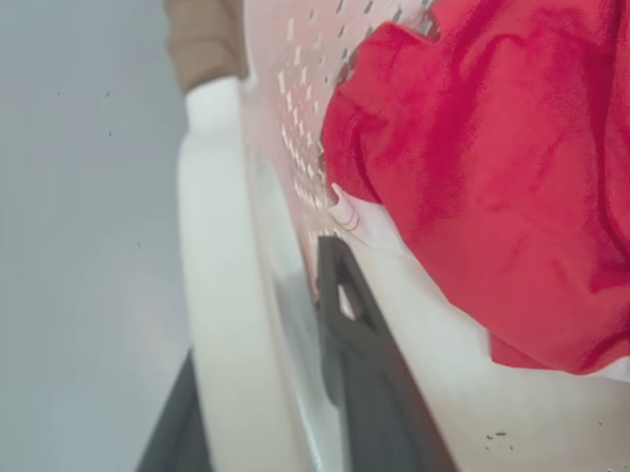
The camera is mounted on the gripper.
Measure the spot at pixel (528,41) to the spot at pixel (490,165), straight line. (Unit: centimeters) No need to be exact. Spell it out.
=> five centimetres
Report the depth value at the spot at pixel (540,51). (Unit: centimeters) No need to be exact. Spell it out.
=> twenty centimetres
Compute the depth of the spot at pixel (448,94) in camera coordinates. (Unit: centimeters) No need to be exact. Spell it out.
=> twenty centimetres
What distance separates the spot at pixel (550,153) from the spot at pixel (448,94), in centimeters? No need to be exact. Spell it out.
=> five centimetres
